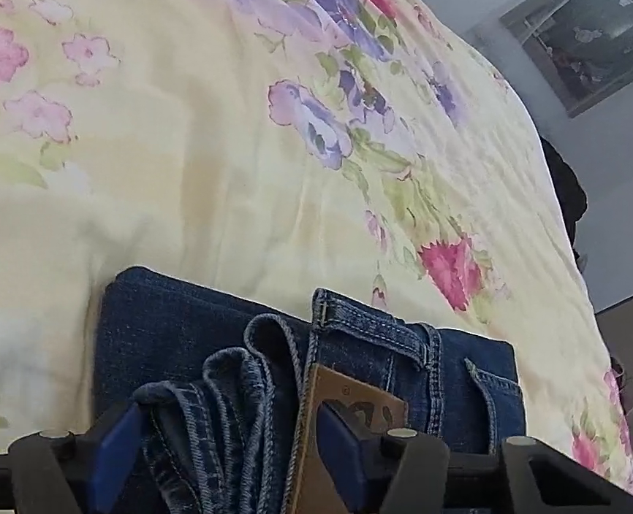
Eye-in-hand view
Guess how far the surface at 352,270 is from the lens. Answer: Approximately 31.4 cm.
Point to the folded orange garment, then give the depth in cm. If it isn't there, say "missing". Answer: missing
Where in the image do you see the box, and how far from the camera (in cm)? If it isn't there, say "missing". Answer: missing
